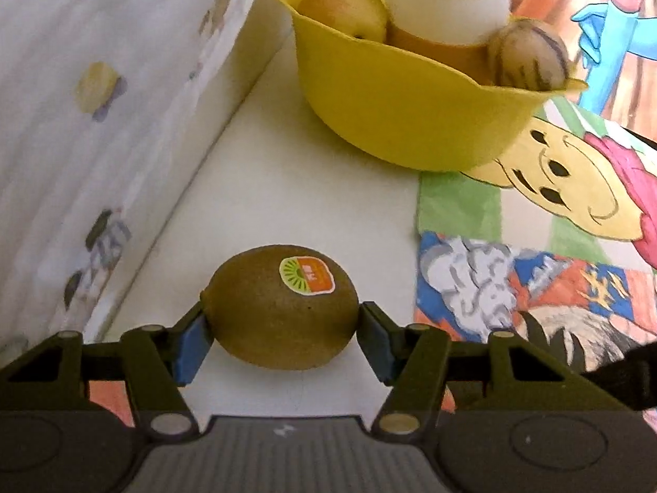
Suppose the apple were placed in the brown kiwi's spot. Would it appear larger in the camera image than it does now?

yes

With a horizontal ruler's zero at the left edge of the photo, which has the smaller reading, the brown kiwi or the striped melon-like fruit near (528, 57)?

the brown kiwi

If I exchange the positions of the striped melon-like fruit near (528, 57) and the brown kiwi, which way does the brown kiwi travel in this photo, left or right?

right

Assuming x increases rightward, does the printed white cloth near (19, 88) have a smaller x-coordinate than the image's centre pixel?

yes

